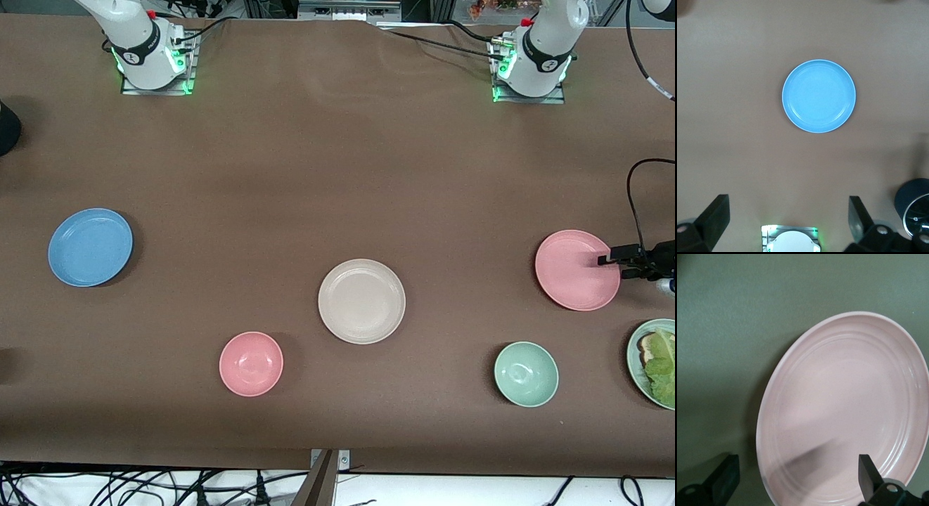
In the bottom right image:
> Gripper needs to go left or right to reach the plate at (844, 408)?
Right.
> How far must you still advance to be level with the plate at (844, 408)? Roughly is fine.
About 4 centimeters.
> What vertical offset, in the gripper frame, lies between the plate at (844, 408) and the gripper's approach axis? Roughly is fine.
Up: 3 centimeters.
